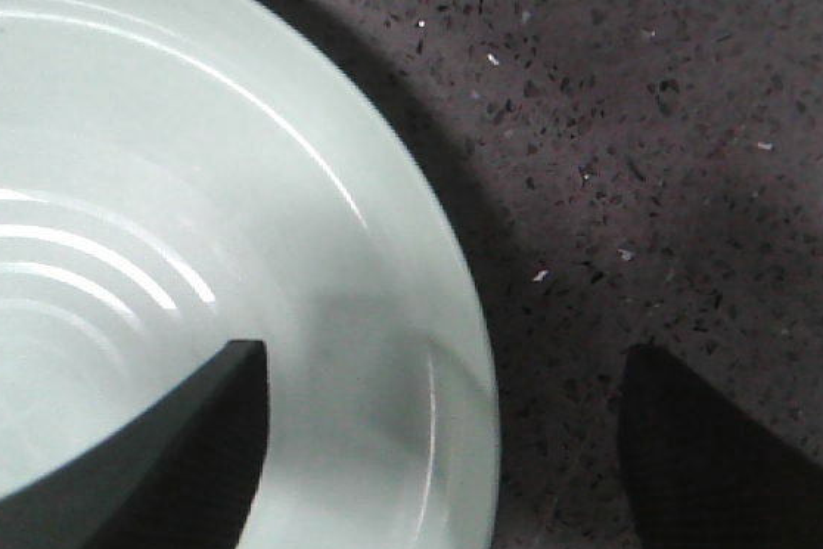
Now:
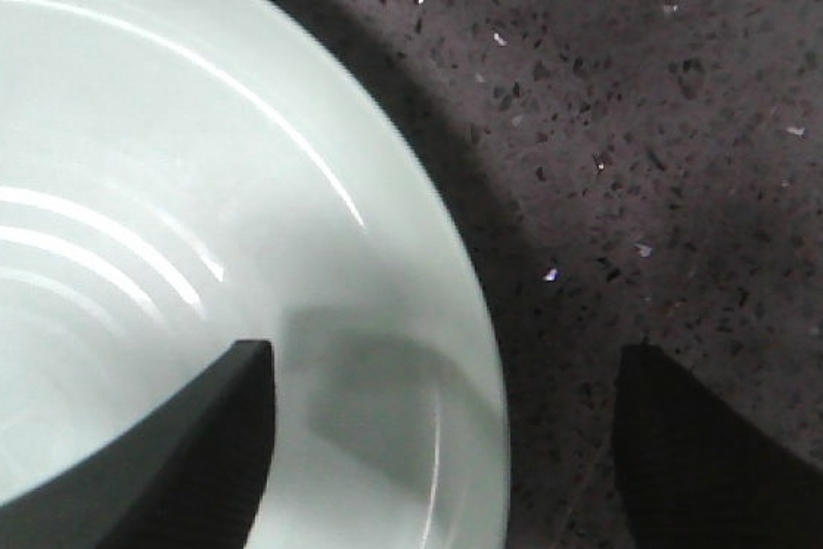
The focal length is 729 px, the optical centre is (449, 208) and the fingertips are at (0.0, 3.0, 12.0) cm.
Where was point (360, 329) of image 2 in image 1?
[363, 323]
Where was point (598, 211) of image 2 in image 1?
[583, 218]
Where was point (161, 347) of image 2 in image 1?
[176, 339]
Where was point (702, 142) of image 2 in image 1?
[679, 155]
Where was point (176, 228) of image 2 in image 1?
[192, 227]
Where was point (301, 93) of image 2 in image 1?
[311, 105]
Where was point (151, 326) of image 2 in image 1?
[166, 319]
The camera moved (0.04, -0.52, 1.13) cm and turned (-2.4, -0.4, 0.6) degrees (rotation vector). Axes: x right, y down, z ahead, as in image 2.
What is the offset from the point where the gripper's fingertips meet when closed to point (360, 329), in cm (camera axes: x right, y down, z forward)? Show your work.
Same point in image 1: (363, 323)
Lens distortion: small
Corrected for the turn = (363, 323) rotated by (2.4, 0.4, -0.6) degrees = (370, 293)
Disparity in y = 293 - 329 = -36 px
Pixels from centre = 293 - 208 = 85 px
Depth = (focal length * move down - pixels from centre * move ahead) / disparity = (729 * (-0.52) - 85 * 1.13) / (-36) = (-379.08 - 96.05) / (-36) = -475.13 / (-36) = 13.2 cm
Right of the camera = (x - centre x) * depth / focal length = (360 - 449) * 13.2 / 729 = -1.6 cm
Down from the camera = (y - centre y) * depth / focal length = (329 - 208) * 13.2 / 729 = 2.2 cm
Offset = (right, down, depth) - fingertips = (-1.6, 2.2, 13.2) - (0.0, 3.0, 12.0) = (-1.6, -0.8, 1.2) cm
Between the fingers? maybe
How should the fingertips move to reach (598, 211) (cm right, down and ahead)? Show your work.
Same point in image 1: (583, 218)
Lens distortion: small
Corrected for the turn = (583, 218) rotated by (2.4, 0.4, -0.6) degrees = (588, 186)
Disparity in y = 186 - 211 = -25 px
Pixels from centre = 186 - 208 = -22 px
Depth = (focal length * move down - pixels from centre * move ahead) / disparity = (729 * (-0.52) - (-22) * 1.13) / (-25) = (-379.08 - (-24.86)) / (-25) = -354.22 / (-25) = 14.2 cm
Right of the camera = (x - centre x) * depth / focal length = (598 - 449) * 14.2 / 729 = 2.9 cm
Down from the camera = (y - centre y) * depth / focal length = (211 - 208) * 14.2 / 729 = 0.1 cm
Offset = (right, down, depth) - fingertips = (2.9, 0.1, 14.2) - (0.0, 3.0, 12.0) = (2.9, -2.9, 2.2) cm
Between the fingers? no
